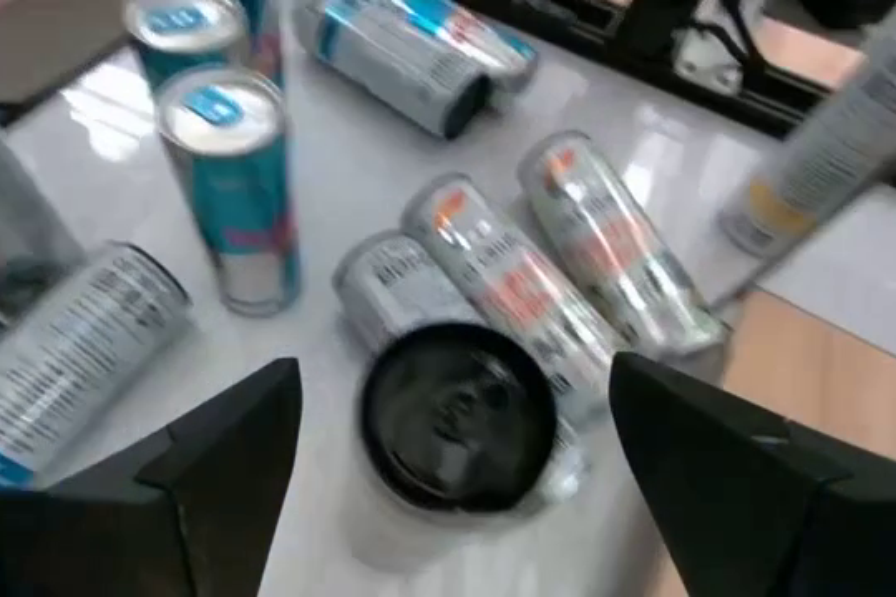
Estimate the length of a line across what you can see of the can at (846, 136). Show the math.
Actual size ≈ 5.4 cm
Opposite edges: (816, 109), (886, 172)
Size in pixels = sqrt((886 - 816)^2 + (172 - 109)^2) = 94 px
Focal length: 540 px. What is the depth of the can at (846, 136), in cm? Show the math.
Depth = focal length * actual size / size in pixels = 540 * 5.4 / 94 = 31.0 cm
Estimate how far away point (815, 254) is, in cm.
39.8
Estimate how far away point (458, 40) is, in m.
0.40
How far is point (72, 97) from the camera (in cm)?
40.1
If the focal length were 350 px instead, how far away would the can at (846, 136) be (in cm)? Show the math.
Depth = focal length * actual size / size in pixels = 350 * 5.4 / 94 = 20.1 cm
